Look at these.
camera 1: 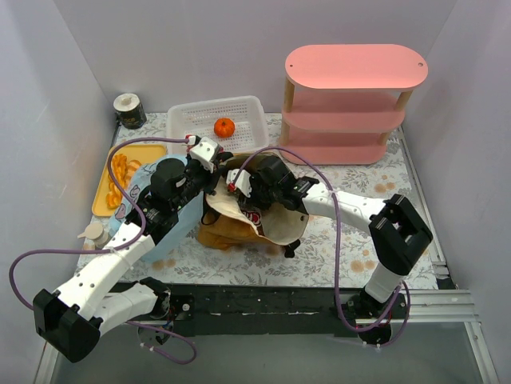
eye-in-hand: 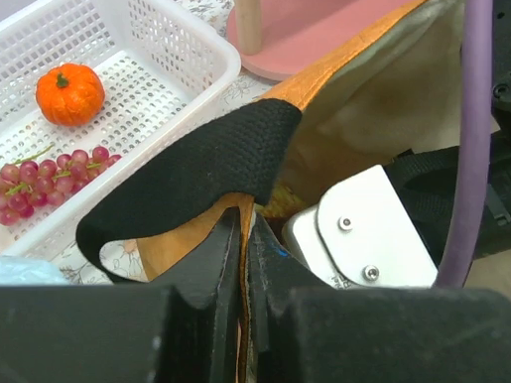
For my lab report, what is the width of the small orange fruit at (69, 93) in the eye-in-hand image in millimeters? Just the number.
78
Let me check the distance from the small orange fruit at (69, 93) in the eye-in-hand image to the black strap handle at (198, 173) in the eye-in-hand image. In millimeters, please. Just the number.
389
